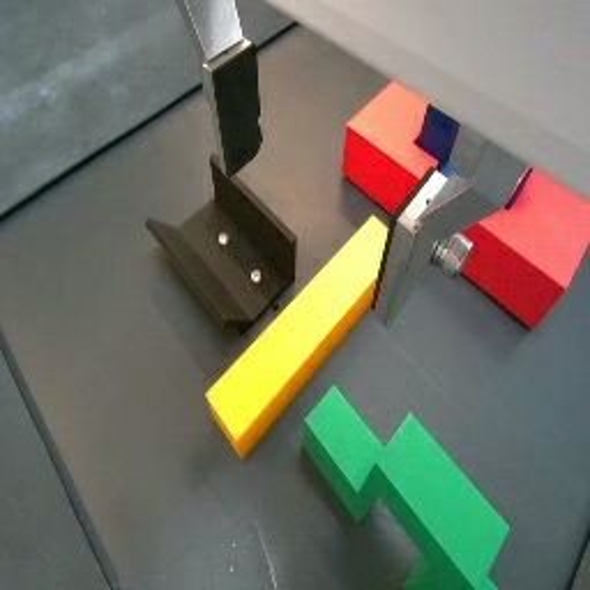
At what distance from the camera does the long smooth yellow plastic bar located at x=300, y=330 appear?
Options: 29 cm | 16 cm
29 cm
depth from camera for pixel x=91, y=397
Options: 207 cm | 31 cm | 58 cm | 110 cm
31 cm
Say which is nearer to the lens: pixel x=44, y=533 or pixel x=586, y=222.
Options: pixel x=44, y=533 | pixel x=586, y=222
pixel x=44, y=533
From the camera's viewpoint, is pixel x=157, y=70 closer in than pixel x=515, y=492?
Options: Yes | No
No
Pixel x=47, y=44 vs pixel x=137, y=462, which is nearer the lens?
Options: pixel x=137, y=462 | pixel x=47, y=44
pixel x=137, y=462
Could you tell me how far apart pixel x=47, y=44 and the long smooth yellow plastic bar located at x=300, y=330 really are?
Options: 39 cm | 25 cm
39 cm
